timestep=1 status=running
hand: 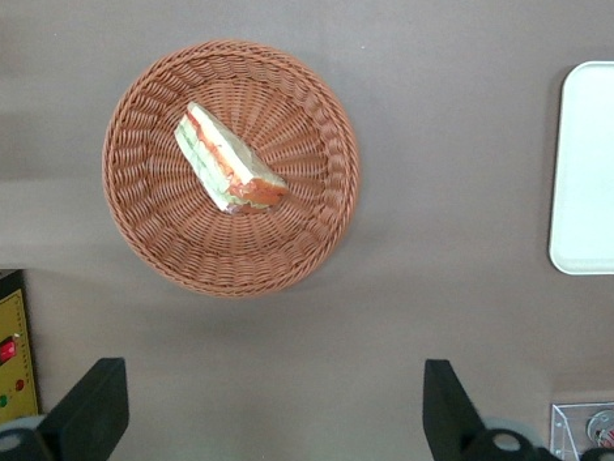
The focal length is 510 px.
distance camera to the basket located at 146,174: 61.7 cm.
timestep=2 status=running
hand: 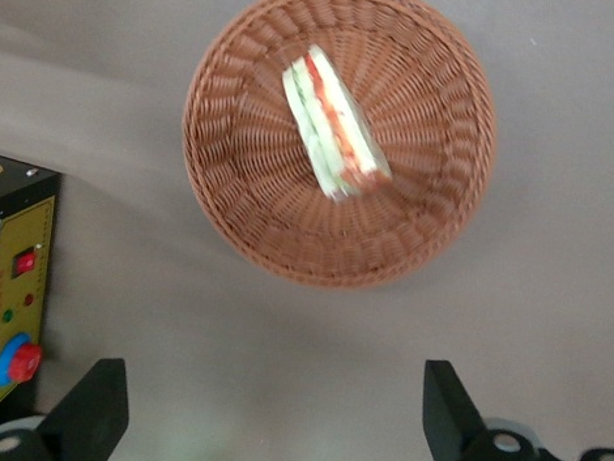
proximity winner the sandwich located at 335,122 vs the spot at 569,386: The sandwich located at 335,122.
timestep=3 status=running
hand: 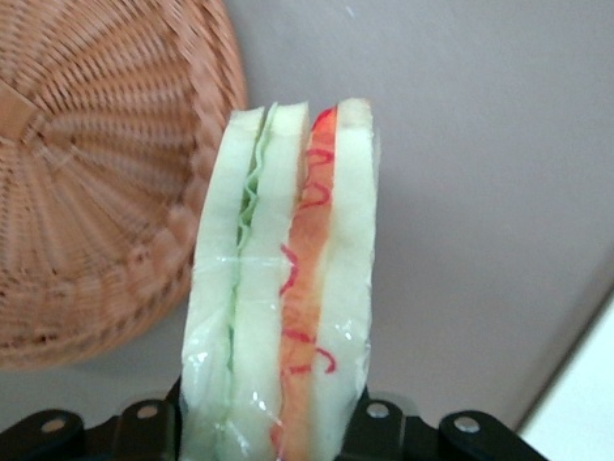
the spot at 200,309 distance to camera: 13.7 cm.
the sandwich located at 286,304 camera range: 13.4 cm.
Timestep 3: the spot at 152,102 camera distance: 30.3 cm.
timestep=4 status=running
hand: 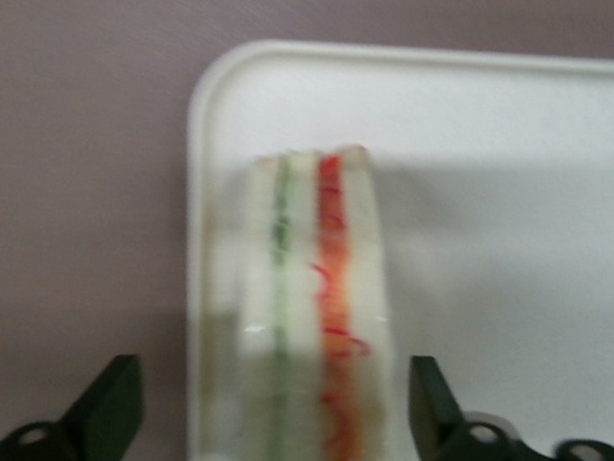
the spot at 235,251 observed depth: 22.6 cm.
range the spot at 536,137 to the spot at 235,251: 13.9 cm.
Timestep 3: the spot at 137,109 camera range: 30.4 cm.
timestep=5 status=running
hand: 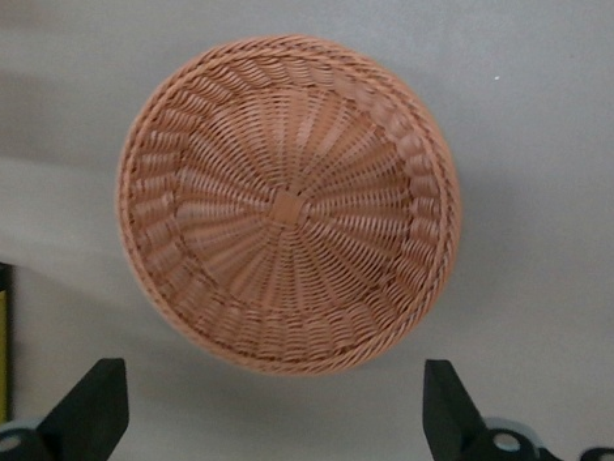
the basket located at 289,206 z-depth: 46.4 cm.
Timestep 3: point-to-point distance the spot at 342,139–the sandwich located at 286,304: 6.0 cm.
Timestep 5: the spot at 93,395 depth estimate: 13.0 cm.
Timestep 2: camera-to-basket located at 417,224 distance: 52.0 cm.
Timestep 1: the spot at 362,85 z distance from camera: 60.4 cm.
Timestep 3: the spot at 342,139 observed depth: 16.4 cm.
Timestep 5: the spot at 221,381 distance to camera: 54.6 cm.
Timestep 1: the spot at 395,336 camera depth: 67.6 cm.
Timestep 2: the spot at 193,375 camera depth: 63.8 cm.
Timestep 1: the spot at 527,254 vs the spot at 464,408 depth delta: 52.8 cm.
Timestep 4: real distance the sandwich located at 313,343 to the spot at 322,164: 7.8 cm.
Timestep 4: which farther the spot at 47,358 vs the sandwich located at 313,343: The spot at 47,358.
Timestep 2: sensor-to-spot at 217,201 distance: 51.3 cm.
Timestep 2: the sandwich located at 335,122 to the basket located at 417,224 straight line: 15.6 cm.
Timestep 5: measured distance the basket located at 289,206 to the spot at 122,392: 32.5 cm.
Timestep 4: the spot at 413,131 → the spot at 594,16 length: 8.8 cm.
